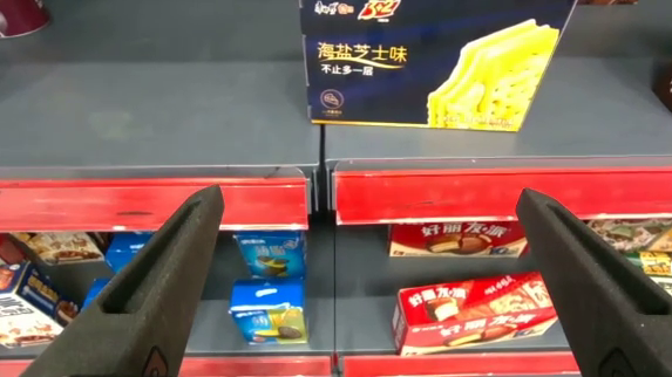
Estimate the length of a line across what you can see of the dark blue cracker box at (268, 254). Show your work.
True span ≈ 9.8 cm
Opposite edges: (243, 255), (304, 253)
Apparent span = sqrt((304 - 243)^2 + (255 - 253)^2) = 61 px
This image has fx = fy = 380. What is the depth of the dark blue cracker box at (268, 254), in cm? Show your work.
Depth = focal length * true span / apparent span = 380 * 9.8 / 61 = 61.0 cm
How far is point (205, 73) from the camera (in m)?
0.346
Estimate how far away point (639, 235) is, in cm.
59.1
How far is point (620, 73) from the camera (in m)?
0.335
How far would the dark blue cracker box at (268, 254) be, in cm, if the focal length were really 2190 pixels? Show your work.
Depth = focal length * true span / apparent span = 2190 * 9.8 / 61 = 351.8 cm
